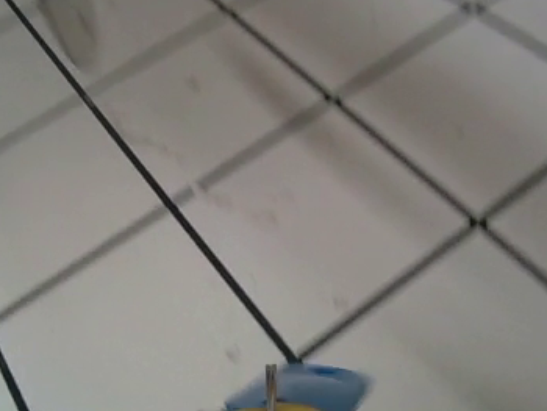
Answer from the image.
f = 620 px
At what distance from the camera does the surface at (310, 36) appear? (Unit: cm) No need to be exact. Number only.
35
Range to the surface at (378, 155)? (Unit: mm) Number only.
297
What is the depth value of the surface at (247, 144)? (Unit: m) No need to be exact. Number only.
0.31
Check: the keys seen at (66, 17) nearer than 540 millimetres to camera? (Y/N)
Y
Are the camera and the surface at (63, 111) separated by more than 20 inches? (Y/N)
N
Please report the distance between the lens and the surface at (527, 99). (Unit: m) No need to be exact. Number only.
0.30
